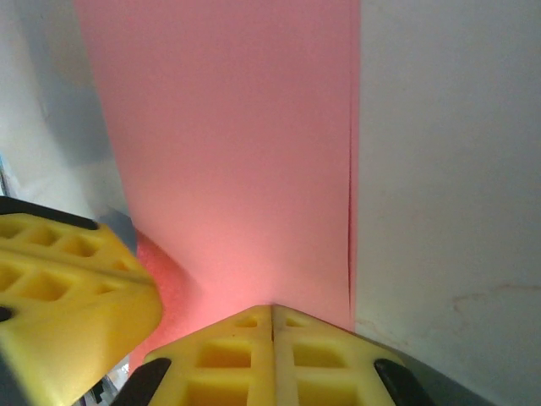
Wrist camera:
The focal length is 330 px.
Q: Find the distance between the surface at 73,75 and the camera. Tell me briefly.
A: It's about 5.5 inches away.
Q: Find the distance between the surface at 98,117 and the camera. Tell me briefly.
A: It's about 5.3 inches away.
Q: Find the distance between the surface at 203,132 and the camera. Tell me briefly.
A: It's about 3.6 inches away.
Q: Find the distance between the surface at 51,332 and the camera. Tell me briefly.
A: It's about 3.4 inches away.
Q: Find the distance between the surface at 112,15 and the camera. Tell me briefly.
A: It's about 4.1 inches away.
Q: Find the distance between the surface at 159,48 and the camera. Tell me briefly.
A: It's about 3.6 inches away.
